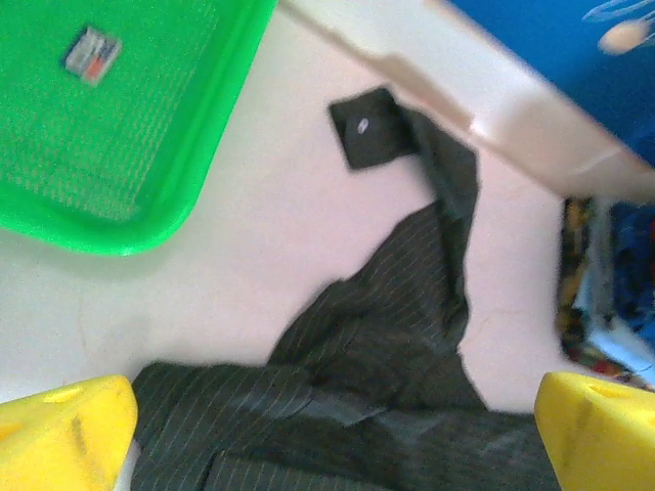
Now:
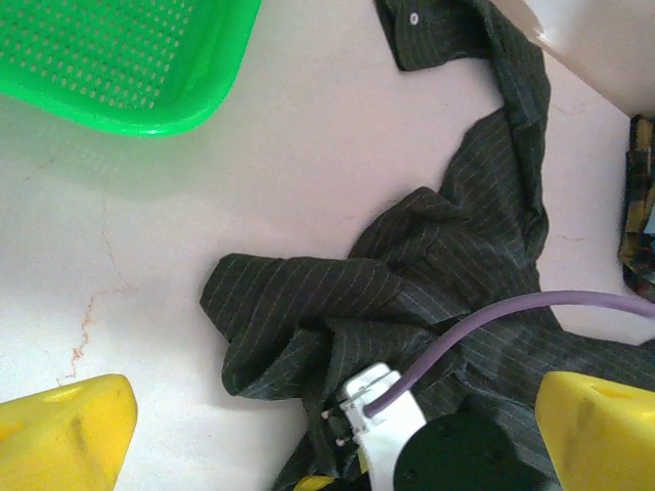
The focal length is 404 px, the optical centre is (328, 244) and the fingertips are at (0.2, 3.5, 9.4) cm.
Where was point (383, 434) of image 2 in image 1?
out of view
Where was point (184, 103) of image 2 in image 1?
[151, 226]
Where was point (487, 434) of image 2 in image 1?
out of view
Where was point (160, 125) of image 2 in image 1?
[130, 247]
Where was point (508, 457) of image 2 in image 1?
out of view
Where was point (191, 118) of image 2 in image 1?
[157, 237]
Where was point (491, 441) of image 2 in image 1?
out of view
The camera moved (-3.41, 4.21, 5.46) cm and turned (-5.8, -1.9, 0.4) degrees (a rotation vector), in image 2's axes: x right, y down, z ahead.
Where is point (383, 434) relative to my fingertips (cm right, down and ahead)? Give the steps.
Match in image 1: out of view, so can't triangulate
Depth: about 25.4 cm
Right of the camera = (x - centre x) * depth / focal length = (383 - 328) * 25.4 / 404 = 3.5 cm
Down from the camera = (y - centre y) * depth / focal length = (434 - 244) * 25.4 / 404 = 11.9 cm
Offset = (right, down, depth) - fingertips = (3.5, 11.9, 25.4) - (0.2, 3.5, 9.4) = (3.3, 8.4, 16.0) cm
If I closed now, would that point be between the fingertips? no
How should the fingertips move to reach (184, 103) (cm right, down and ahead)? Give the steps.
Match in image 1: (151, 226)
Lens distortion: small
Corrected for the turn = (151, 226) rotated by (5.8, 1.9, -0.4) degrees = (165, 186)
Disparity in y = 186 - 103 = 83 px
Pixels from centre = 186 - 244 = -58 px
Depth = (focal length * move down - pixels from centre * move ahead) / disparity = (404 * 4.21 - (-58) * 5.46) / 83 = (1700.84 - (-316.68)) / 83 = 2017.52 / 83 = 24.3 cm
Right of the camera = (x - centre x) * depth / focal length = (184 - 328) * 24.3 / 404 = -8.7 cm
Down from the camera = (y - centre y) * depth / focal length = (103 - 244) * 24.3 / 404 = -8.5 cm
Offset = (right, down, depth) - fingertips = (-8.7, -8.5, 24.3) - (0.2, 3.5, 9.4) = (-8.9, -12.0, 14.9) cm
If I closed now, would that point be between the fingertips? no
